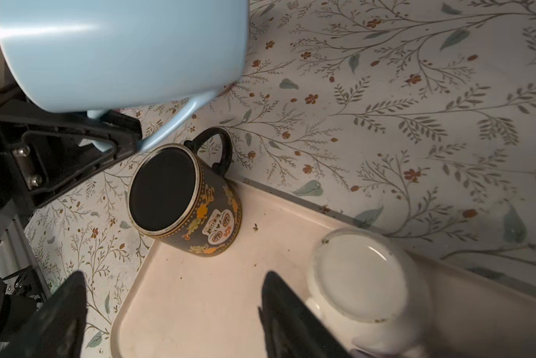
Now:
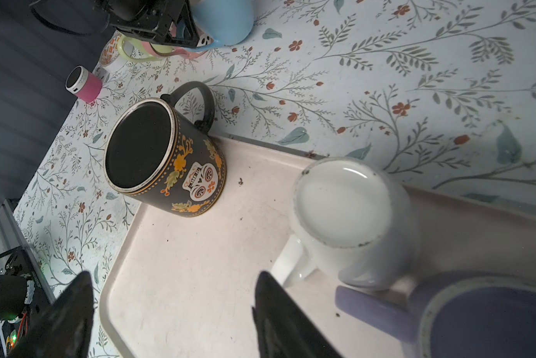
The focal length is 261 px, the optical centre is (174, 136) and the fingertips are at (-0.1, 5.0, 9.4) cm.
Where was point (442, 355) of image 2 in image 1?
out of view
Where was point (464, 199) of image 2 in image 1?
[472, 274]
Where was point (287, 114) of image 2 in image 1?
[302, 165]
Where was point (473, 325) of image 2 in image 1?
out of view
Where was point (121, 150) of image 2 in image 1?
[145, 191]
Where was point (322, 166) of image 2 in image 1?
[342, 238]
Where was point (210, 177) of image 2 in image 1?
[227, 222]
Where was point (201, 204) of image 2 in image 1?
[216, 247]
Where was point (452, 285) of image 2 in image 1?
out of view
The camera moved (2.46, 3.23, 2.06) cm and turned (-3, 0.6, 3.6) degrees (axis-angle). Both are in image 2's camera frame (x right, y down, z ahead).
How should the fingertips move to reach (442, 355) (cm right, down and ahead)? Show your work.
In image 1: out of view, so can't triangulate
Depth ≈ 12.1 cm
Right of the camera ≈ 12.5 cm
Down from the camera ≈ 9.5 cm
From the fingertips = (right, down, depth) − fingertips = (12.5, 9.5, 12.1) − (-0.1, 5.0, 9.4) = (12.6, 4.5, 2.7) cm
Between the fingers? no
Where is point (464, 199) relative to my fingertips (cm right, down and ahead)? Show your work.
In image 1: (472, 274)
Lens distortion: small, but non-square pixels can throw off triangulation
Depth ≈ 18.9 cm
Right of the camera ≈ 21.1 cm
Down from the camera ≈ 4.3 cm
From the fingertips = (right, down, depth) − fingertips = (21.1, 4.3, 18.9) − (-0.1, 5.0, 9.4) = (21.2, -0.7, 9.5) cm
Between the fingers? no
